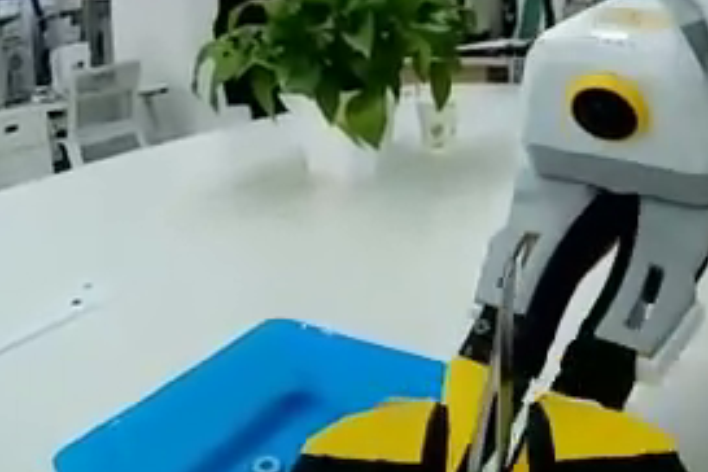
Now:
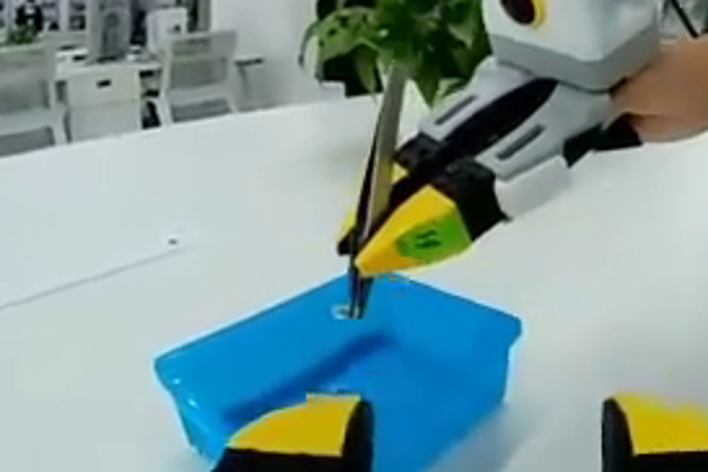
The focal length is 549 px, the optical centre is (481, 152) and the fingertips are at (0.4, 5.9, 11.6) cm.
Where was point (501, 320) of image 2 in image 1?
[425, 365]
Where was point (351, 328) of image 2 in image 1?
[266, 391]
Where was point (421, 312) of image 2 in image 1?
[342, 365]
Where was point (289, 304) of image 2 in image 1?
[194, 372]
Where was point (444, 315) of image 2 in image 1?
[366, 366]
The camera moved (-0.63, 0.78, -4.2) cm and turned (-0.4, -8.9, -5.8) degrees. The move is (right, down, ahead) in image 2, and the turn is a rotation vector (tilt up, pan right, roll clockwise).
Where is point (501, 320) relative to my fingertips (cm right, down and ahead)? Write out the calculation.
Match in image 1: (425, 365)
Lens distortion: too large to triangulate
Depth: about 29.7 cm
Right of the camera: about 1.1 cm
Down from the camera: about 9.4 cm
From the fingertips = (right, down, depth) - fingertips = (1.1, 9.4, 29.7) - (0.4, 5.9, 11.6) = (0.7, 3.5, 18.1) cm
Between the fingers? no
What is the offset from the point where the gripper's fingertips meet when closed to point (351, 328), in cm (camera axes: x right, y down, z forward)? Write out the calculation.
Match in image 1: (266, 391)
Lens distortion: too large to triangulate
Depth: about 33.8 cm
Right of the camera: about -8.5 cm
Down from the camera: about 11.4 cm
From the fingertips = (right, down, depth) - fingertips = (-8.5, 11.4, 33.8) - (0.4, 5.9, 11.6) = (-8.9, 5.5, 22.2) cm
Between the fingers? no
